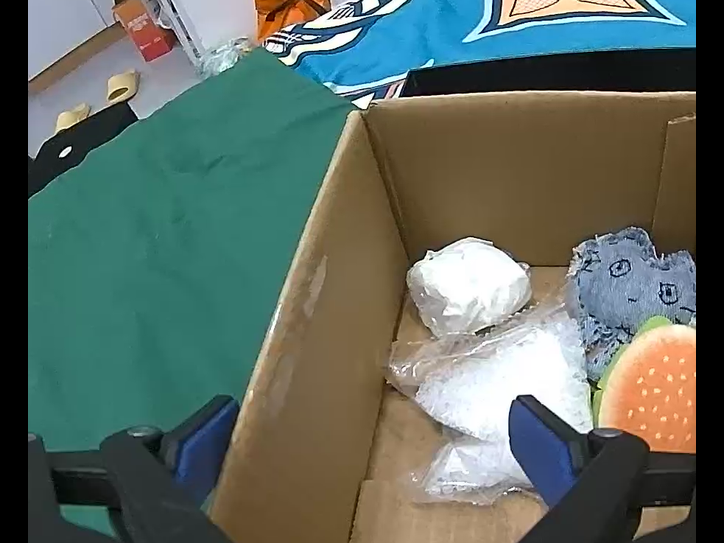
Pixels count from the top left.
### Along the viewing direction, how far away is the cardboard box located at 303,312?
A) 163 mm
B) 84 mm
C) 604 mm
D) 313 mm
A) 163 mm

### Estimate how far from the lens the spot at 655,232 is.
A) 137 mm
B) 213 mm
B) 213 mm

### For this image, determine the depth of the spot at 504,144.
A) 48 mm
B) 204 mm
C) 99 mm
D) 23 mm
B) 204 mm

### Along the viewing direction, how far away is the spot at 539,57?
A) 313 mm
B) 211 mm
A) 313 mm

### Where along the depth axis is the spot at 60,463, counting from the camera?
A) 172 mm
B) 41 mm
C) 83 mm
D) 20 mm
C) 83 mm

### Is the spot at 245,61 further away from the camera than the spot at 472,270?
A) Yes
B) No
A) Yes

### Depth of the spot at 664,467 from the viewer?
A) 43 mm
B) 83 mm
B) 83 mm

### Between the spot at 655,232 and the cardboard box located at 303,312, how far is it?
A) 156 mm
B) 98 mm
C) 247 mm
A) 156 mm

